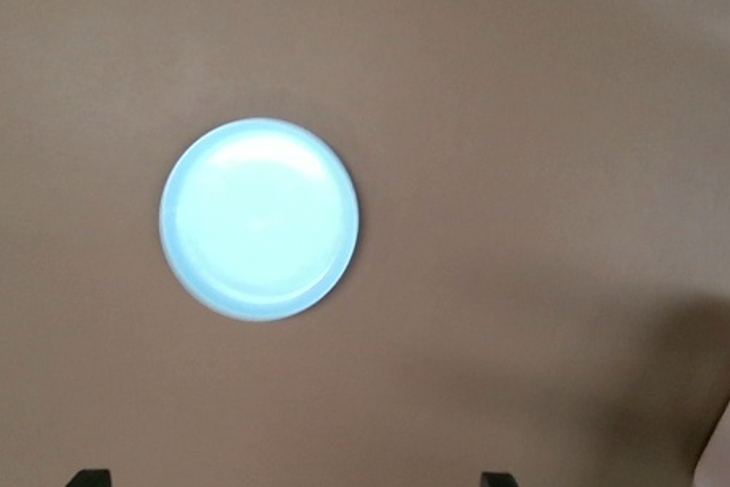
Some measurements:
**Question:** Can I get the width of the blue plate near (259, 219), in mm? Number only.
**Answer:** 187

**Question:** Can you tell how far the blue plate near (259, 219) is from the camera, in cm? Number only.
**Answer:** 58.7

